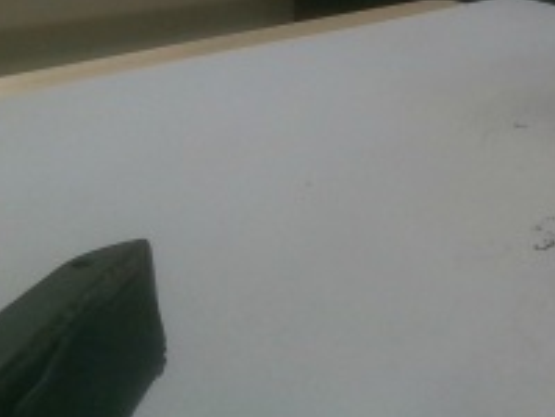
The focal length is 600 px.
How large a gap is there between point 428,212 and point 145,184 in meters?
0.14

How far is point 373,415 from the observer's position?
0.573ft

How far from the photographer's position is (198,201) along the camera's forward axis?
285 millimetres

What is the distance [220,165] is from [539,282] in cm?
16.7

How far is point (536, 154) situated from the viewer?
318 millimetres

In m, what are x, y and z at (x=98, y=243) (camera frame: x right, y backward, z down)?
(-0.071, -0.259, 0.014)

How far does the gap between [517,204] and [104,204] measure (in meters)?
0.19

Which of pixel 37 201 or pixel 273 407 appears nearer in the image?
pixel 273 407

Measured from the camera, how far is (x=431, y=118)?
0.36m

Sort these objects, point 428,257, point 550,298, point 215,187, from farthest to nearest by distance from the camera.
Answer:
point 215,187 → point 428,257 → point 550,298

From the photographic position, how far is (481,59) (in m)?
0.46

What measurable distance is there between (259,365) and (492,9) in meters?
0.54

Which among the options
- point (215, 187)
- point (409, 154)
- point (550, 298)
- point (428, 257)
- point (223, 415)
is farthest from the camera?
point (409, 154)

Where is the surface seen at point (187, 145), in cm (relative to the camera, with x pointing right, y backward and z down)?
(-4.7, -33.5, -3.3)

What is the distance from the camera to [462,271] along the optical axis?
23.2 cm

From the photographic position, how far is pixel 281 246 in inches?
9.92

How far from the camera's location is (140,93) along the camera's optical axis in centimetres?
40.1

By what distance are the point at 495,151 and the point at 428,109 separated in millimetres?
65

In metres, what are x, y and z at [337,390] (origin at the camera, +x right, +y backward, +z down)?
(0.019, -0.184, 0.056)

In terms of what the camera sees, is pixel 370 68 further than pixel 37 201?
Yes

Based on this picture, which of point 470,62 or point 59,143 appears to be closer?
point 59,143

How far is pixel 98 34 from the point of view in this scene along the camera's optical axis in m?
1.60

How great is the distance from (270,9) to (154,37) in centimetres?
40.1
